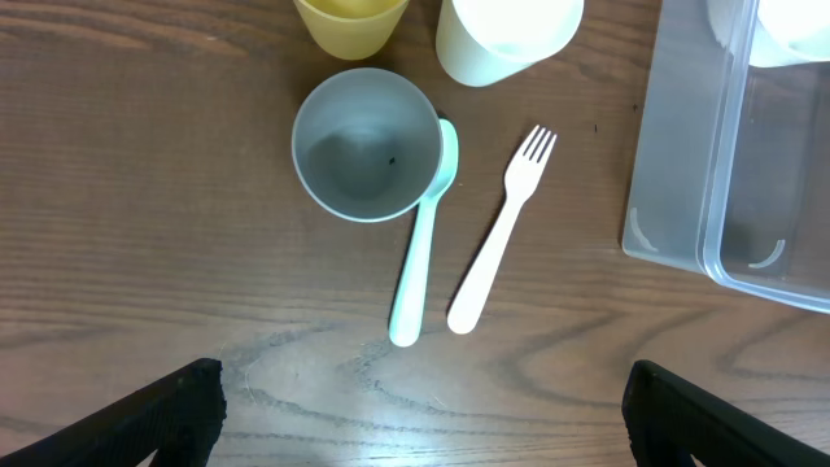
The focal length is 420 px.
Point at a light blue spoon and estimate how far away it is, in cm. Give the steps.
Location: (410, 296)
Endpoints: (400, 346), (451, 124)
Span in the image = sqrt((451 - 400)^2 + (346 - 124)^2) = 228 px
Physical span: about 16.0 cm
Distance = focal length * physical span / span in the image = 420 * 16.0 / 228 = 29.5 cm
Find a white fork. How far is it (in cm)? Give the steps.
Location: (525, 167)
Endpoints: (456, 332), (543, 127)
Span in the image = sqrt((543 - 456)^2 + (332 - 127)^2) = 223 px
Physical span: about 16.5 cm
Distance = focal length * physical span / span in the image = 420 * 16.5 / 223 = 31.1 cm
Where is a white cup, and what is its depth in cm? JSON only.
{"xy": [499, 34], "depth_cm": 21.9}
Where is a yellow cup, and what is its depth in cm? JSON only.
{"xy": [350, 25], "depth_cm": 21.8}
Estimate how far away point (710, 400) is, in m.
0.073
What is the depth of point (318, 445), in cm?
29.7
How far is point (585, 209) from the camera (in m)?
0.324
